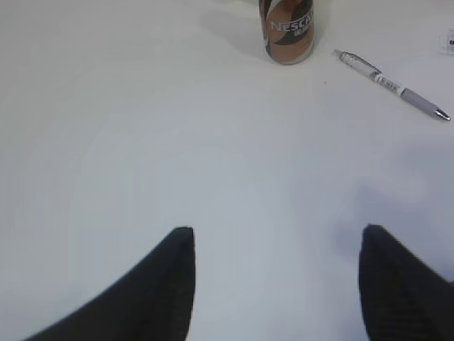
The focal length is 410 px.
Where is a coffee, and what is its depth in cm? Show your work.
Pixel: (286, 10)
Endpoints: (259, 12), (313, 12)
Apparent size = 313 - 259 = 54 px
True size ≈ 5.6 cm
Depth = focal length * true size / apparent size = 410 * 5.6 / 54 = 42.5 cm
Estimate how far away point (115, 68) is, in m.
0.51
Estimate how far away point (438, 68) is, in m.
0.46
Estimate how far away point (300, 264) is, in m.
0.37
